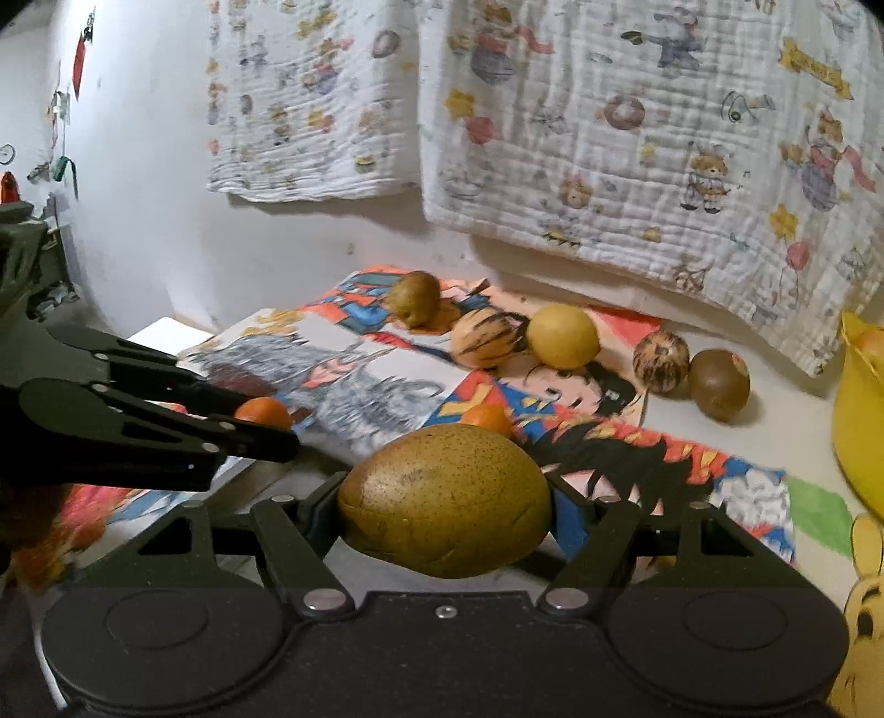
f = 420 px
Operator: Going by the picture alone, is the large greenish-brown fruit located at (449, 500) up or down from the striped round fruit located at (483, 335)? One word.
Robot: Down.
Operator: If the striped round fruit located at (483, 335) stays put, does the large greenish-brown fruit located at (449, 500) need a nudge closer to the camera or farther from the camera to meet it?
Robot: Farther.
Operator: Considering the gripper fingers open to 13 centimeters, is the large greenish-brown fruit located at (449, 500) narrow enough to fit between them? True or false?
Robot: True.
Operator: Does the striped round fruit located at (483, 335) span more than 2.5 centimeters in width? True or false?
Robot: True.
